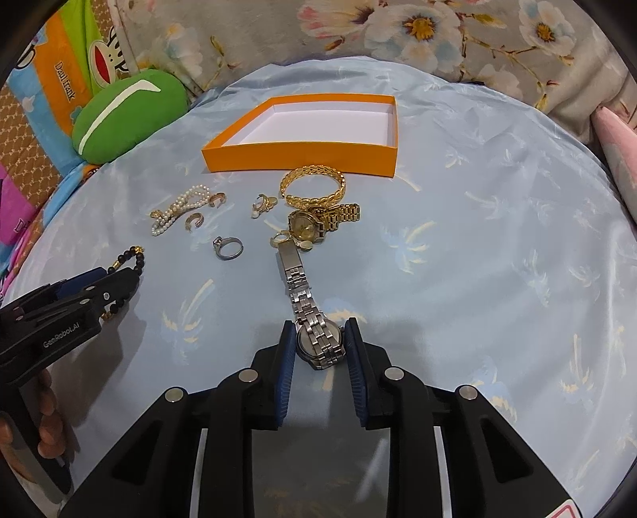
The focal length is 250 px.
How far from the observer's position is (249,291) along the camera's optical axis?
0.488 ft

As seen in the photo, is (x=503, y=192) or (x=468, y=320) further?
(x=503, y=192)

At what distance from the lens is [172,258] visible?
0.174 m

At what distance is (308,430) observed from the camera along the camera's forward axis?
0.098 m

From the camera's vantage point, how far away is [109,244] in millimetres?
200

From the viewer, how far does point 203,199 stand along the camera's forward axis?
0.215 m

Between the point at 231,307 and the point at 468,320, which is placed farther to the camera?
the point at 231,307

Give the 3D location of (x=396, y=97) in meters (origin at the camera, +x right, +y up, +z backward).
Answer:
(0.137, 0.306, -0.351)

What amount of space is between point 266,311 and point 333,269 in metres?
0.049

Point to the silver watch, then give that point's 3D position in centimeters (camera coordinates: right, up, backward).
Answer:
(318, 342), at (-0.1, -3.5, -11.5)

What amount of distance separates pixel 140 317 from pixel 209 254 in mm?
73

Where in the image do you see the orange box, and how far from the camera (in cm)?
(299, 153), 21.3 cm

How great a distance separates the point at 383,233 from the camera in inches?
6.64

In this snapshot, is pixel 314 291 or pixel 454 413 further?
pixel 314 291

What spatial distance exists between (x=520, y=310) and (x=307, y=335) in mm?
136

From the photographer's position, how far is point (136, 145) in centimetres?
41.7

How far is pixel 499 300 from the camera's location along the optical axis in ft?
0.412

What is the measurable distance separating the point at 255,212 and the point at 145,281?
10.9 centimetres

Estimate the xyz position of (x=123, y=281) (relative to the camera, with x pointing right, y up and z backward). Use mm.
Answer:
(-144, -10, -138)
